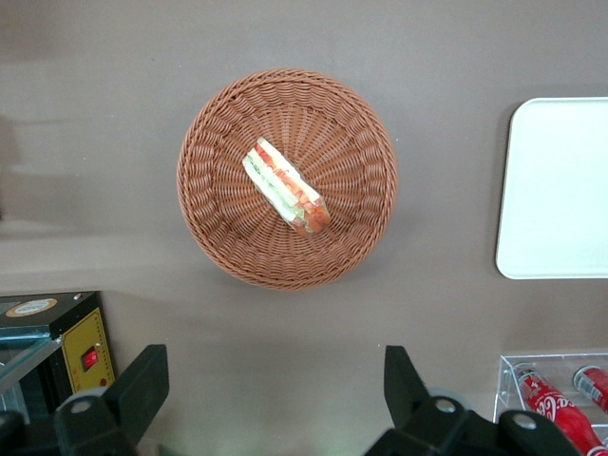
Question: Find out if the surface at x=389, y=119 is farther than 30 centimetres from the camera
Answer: yes

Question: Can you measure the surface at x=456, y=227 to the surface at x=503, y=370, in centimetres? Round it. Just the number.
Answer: 26

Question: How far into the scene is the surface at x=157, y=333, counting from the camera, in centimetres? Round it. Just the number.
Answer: 60

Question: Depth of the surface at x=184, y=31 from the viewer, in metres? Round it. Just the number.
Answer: 0.50

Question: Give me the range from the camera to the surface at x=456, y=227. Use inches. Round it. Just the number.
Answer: 22

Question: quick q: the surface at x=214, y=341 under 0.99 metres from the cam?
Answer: yes

